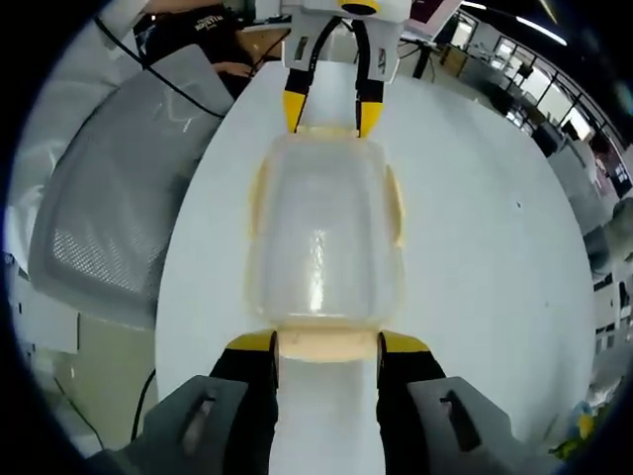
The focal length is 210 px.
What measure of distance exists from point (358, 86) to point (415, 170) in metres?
0.17

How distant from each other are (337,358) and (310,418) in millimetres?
104

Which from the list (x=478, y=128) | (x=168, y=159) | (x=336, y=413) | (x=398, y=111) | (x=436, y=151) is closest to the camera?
(x=336, y=413)

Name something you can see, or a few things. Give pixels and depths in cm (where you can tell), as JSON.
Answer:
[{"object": "clear plastic container", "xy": [324, 237]}, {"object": "grey mesh office chair", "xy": [109, 198]}, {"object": "person", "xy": [198, 30]}, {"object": "white table", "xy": [485, 247], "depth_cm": 23.9}]

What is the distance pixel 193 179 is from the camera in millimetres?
247

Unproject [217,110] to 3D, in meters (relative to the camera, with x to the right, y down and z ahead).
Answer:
(-0.209, -0.254, 0.311)

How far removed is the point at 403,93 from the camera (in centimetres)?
40.5

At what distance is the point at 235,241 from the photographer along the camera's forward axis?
215 millimetres

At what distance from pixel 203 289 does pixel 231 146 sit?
21.3 cm

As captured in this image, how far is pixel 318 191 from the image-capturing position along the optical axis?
0.20 m

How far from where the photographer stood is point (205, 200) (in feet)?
0.77

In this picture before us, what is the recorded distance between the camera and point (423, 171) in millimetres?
283

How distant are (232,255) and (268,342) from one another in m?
0.14

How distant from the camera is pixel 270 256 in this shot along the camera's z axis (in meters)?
0.19

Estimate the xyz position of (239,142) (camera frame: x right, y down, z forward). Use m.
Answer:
(-0.131, -0.153, 0.281)

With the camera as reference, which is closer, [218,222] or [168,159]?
[218,222]

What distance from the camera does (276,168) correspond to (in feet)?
0.66

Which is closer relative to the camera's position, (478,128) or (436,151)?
(436,151)
